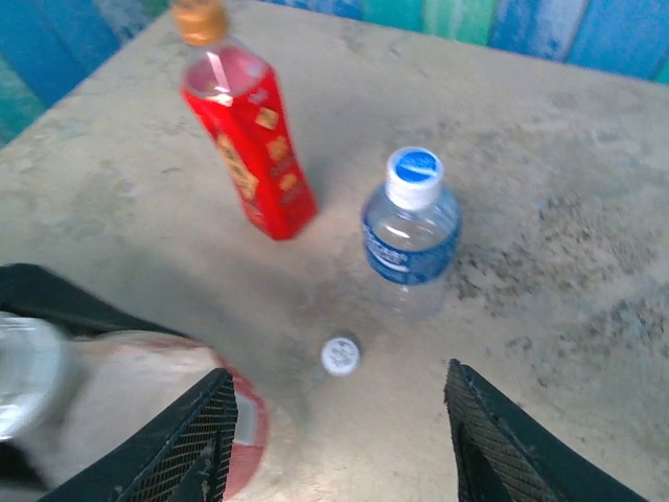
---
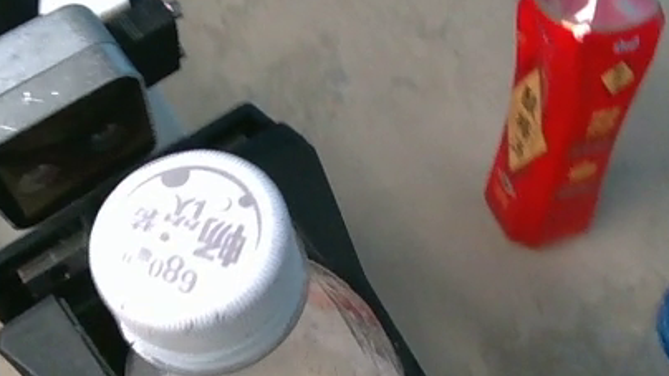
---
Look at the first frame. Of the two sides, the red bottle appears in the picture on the left.
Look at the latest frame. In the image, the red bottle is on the right.
